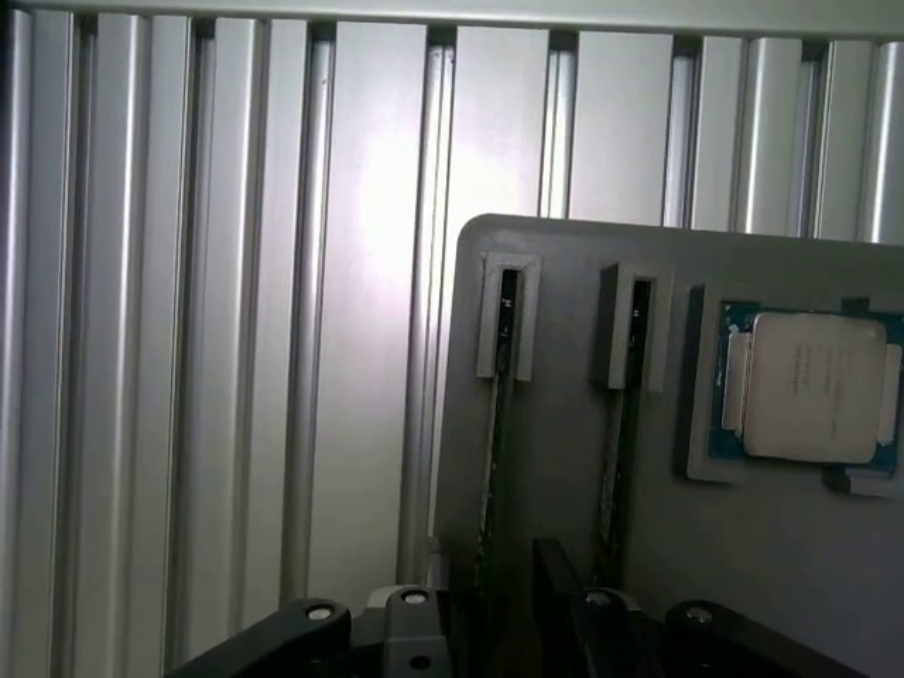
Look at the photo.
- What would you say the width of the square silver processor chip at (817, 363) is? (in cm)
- around 3.8 cm
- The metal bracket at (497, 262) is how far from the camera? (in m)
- around 0.153 m
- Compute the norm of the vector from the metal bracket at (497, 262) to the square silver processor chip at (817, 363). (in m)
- around 0.096 m
